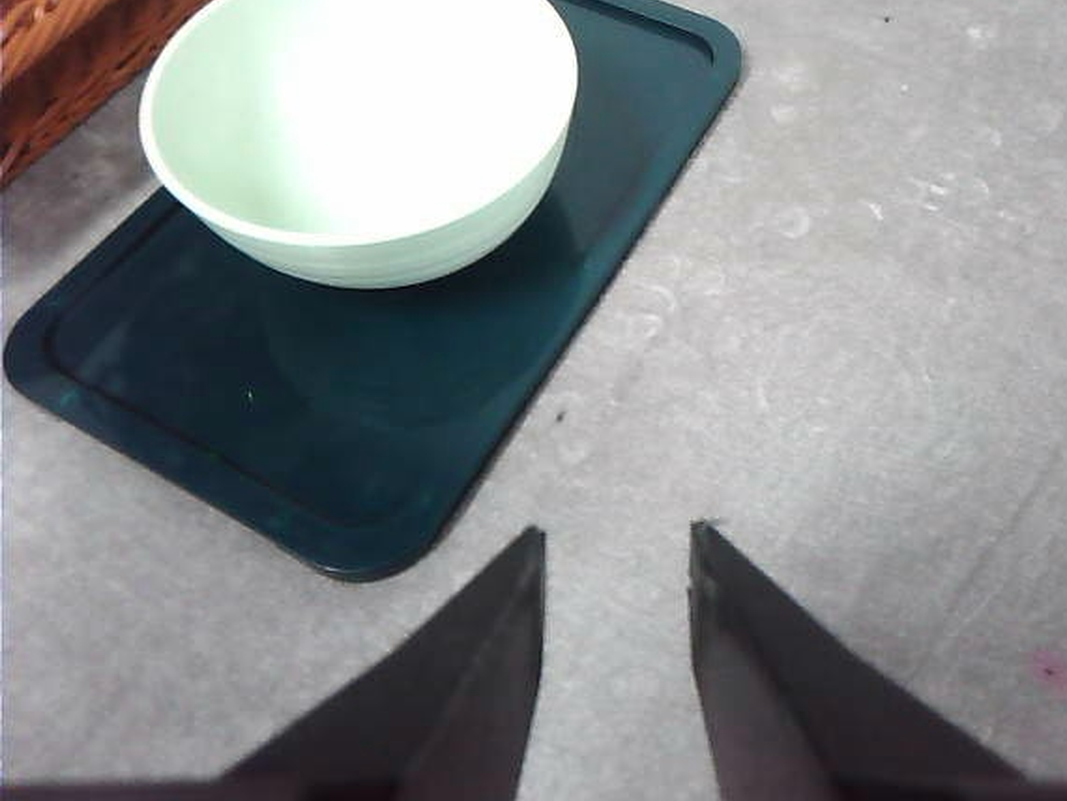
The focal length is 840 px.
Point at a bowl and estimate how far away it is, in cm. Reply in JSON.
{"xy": [360, 109], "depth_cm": 31.5}
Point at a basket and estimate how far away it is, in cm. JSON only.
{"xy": [88, 19], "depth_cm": 29.1}
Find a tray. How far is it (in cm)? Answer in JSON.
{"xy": [334, 418], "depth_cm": 27.0}
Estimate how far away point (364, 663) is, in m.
0.24
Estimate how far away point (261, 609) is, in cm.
24.3
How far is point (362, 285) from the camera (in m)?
0.26
